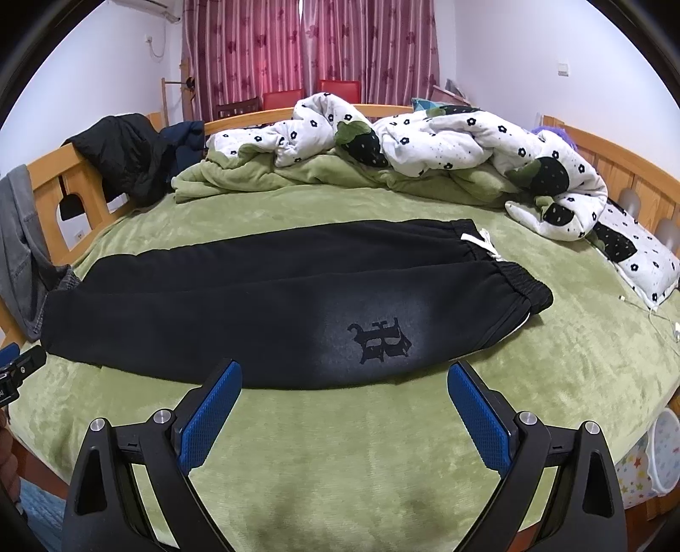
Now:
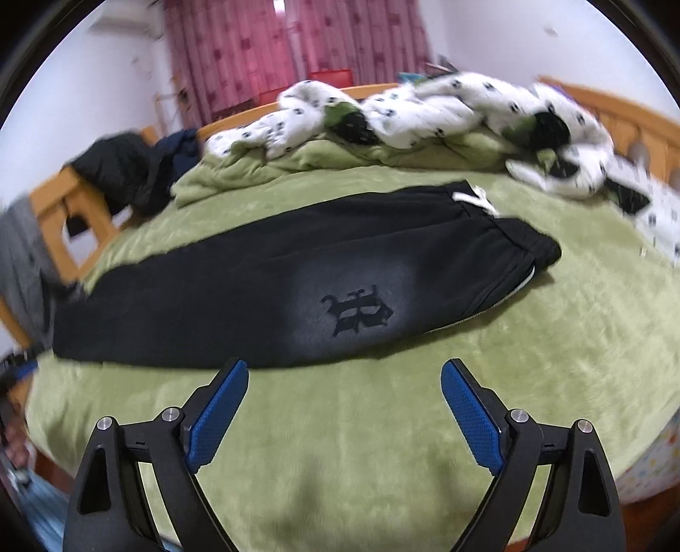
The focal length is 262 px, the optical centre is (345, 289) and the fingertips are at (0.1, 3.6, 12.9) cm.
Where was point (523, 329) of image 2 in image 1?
[516, 365]
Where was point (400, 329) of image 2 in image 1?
[420, 360]
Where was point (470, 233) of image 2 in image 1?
[477, 275]
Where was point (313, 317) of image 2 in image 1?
[340, 344]
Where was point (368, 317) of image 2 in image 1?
[391, 347]
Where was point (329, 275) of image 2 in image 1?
[354, 304]
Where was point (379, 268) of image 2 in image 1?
[399, 302]
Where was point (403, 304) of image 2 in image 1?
[420, 337]
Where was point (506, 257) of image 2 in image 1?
[508, 301]
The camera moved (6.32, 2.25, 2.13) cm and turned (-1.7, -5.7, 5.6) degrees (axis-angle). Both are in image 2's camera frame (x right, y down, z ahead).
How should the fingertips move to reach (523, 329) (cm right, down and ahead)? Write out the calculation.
Match in image 1: (516, 365)
Lens distortion: too large to triangulate
Estimated depth: about 22.8 cm
Right of the camera: about 18.8 cm
Down from the camera: about 4.3 cm
Offset = (right, down, depth) - fingertips = (18.8, 4.3, 22.8) - (0.1, 3.6, 12.9) = (18.7, 0.7, 9.9) cm
Would the fingertips close on that exact spot? no
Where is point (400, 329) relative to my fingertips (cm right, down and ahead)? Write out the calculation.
Match in image 1: (420, 360)
Lens distortion: too large to triangulate
Estimated depth: about 24.5 cm
Right of the camera: about 5.3 cm
Down from the camera: about 3.8 cm
Offset = (right, down, depth) - fingertips = (5.3, 3.8, 24.5) - (0.1, 3.6, 12.9) = (5.2, 0.2, 11.6) cm
Would the fingertips close on that exact spot? no
